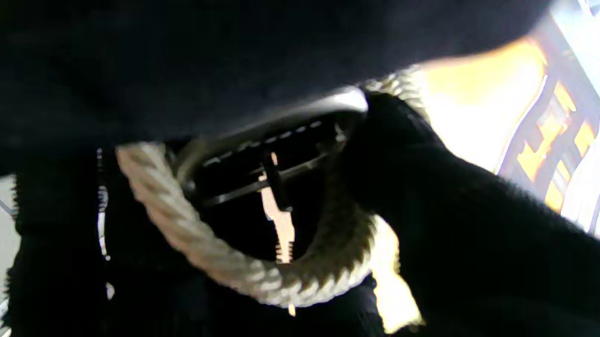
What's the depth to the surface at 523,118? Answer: around 77.0 cm
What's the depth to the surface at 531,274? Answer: around 6.2 cm
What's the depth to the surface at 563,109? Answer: around 85.4 cm
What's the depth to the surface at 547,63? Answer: around 83.8 cm
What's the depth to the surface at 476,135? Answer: around 68.5 cm
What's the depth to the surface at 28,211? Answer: around 9.0 cm
